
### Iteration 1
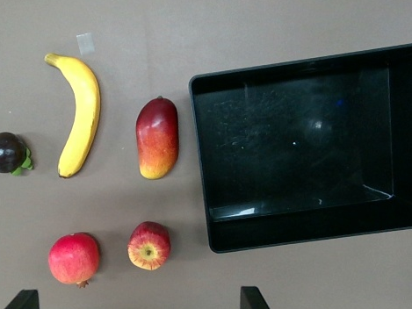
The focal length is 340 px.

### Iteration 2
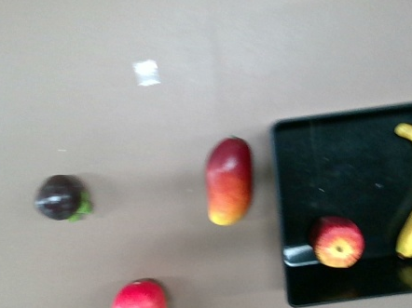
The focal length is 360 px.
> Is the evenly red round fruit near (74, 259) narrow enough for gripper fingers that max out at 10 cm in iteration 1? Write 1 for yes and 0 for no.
1
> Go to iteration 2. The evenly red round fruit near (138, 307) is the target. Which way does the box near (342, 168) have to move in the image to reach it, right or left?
Left.
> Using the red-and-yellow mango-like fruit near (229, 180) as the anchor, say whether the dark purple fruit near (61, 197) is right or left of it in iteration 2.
Left.
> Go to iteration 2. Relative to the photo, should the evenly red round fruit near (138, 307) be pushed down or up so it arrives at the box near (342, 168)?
Up.
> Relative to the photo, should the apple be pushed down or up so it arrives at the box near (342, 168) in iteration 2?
Up.
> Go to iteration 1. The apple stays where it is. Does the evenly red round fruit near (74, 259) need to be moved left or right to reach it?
Right.
